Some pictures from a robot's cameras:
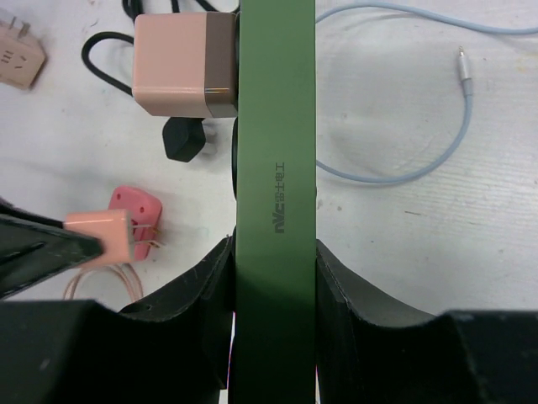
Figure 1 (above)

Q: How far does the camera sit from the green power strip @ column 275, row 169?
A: approx. 0.116 metres
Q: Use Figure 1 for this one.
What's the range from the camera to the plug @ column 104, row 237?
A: approx. 0.244 metres
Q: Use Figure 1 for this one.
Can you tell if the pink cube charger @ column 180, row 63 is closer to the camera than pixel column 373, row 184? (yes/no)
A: yes
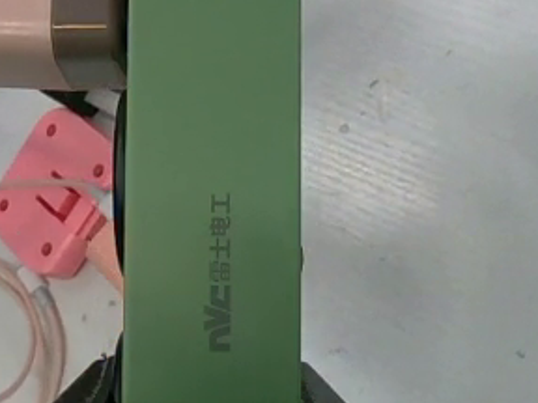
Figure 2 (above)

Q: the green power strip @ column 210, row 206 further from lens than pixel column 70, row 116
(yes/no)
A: no
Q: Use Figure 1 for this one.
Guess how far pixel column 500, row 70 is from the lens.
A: approx. 0.194 metres
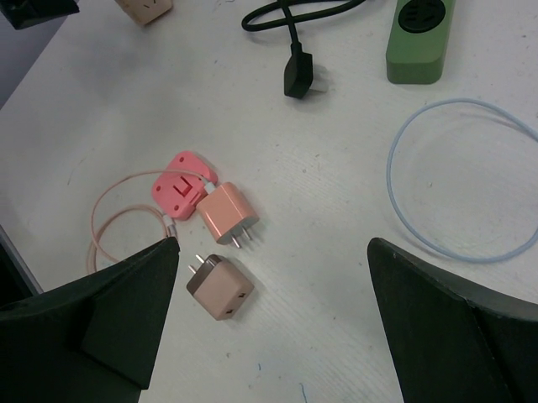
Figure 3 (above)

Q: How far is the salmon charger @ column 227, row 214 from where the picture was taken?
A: approx. 0.296 metres
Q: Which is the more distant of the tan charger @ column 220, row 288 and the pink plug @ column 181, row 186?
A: the pink plug
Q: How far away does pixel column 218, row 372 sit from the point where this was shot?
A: approx. 0.288 metres
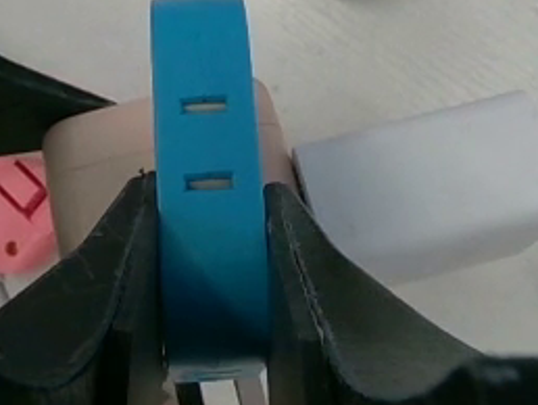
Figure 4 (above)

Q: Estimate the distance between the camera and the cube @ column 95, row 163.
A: approx. 0.186 metres
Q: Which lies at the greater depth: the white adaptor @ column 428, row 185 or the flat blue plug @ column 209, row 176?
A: the white adaptor
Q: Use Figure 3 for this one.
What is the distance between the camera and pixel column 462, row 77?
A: approx. 0.280 metres
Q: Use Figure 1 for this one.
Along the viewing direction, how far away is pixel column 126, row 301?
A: approx. 0.324 metres
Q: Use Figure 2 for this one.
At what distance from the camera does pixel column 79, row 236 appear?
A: approx. 0.298 metres
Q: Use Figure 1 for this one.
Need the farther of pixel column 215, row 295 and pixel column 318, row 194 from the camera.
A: pixel column 318, row 194
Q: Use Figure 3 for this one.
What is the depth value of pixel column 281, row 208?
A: approx. 0.310 metres
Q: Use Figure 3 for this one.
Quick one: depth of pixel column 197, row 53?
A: approx. 0.411 metres
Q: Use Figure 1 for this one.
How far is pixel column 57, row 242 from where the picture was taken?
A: approx. 0.228 metres
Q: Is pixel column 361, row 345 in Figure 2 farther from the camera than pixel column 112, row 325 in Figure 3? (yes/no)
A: yes
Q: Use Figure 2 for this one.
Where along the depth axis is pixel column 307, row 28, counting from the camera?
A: approx. 0.292 metres
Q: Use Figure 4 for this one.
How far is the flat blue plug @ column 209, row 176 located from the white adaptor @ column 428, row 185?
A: approx. 0.083 metres
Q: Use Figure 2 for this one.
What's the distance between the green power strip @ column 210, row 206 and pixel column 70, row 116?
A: approx. 0.217 metres
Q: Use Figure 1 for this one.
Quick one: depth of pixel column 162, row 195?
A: approx. 0.312 metres
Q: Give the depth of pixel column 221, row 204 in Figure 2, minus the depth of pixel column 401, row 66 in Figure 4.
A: -0.189 metres
